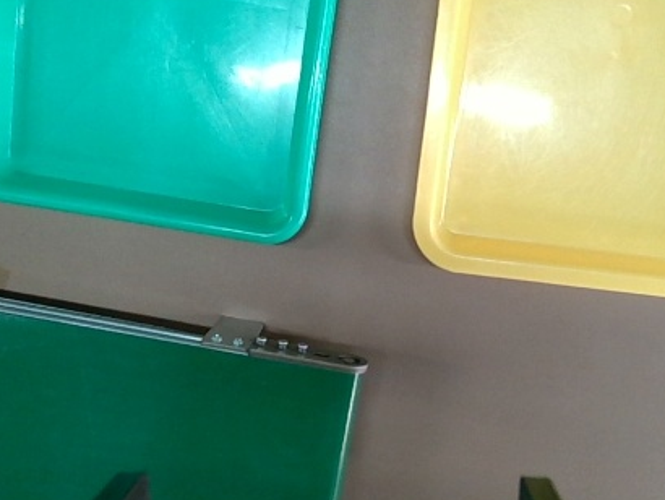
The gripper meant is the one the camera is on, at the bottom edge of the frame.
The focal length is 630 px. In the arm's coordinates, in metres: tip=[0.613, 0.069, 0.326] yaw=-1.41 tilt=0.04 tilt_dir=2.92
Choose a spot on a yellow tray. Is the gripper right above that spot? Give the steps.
Yellow tray: pixel (631, 30)
Spot straight below the gripper: (371, 274)
Error right in the image ≈ 0.191 m
Error up in the image ≈ 0.179 m
Image right, in the arm's axes = (cos(yaw), sin(yaw)) = (cos(-1.41), sin(-1.41)) = (0.160, -0.987)
Image up, in the arm's axes = (-sin(yaw), cos(yaw)) = (0.987, 0.160)
Move = error right × image right + error up × image up = 0.191 × (0.160, -0.987) + 0.179 × (0.987, 0.160) = (0.207, -0.160) m
Target = tip + move = (0.613, 0.069) + (0.207, -0.160) = (0.820, -0.091) m
Length of the move = √(0.207² + (-0.160)²) = 0.262 m
Lined up (within 0.02 m)? 0.262 ≥ 0.02, so no
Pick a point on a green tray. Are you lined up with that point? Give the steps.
Green tray: pixel (153, 8)
Spot straight below the gripper: (371, 274)
Error right in the image ≈ -0.156 m
Error up in the image ≈ 0.199 m
Image right, in the arm's axes = (cos(yaw), sin(yaw)) = (cos(-1.41), sin(-1.41)) = (0.160, -0.987)
Image up, in the arm's axes = (-sin(yaw), cos(yaw)) = (0.987, 0.160)
Move = error right × image right + error up × image up = -0.156 × (0.160, -0.987) + 0.199 × (0.987, 0.160) = (0.171, 0.186) m
Target = tip + move = (0.613, 0.069) + (0.171, 0.186) = (0.784, 0.255) m
Length of the move = √(0.171² + 0.186²) = 0.253 m
Lined up (within 0.02 m)? 0.253 ≥ 0.02, so no
